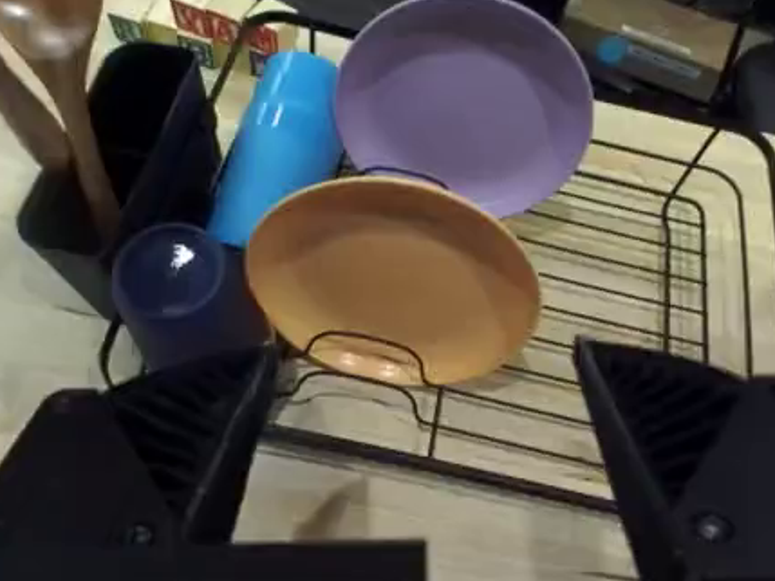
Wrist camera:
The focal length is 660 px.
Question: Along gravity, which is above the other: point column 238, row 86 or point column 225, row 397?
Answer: Point column 225, row 397 is higher.

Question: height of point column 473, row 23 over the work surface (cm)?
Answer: Its height is 16.0 centimeters.

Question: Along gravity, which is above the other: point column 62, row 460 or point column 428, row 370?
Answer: It's point column 62, row 460.

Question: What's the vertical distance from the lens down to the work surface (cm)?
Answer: The camera is at 44.3 centimeters.

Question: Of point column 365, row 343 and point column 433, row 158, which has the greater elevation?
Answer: It's point column 433, row 158.

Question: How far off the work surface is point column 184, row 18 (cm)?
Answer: Its height is 4.4 centimeters.

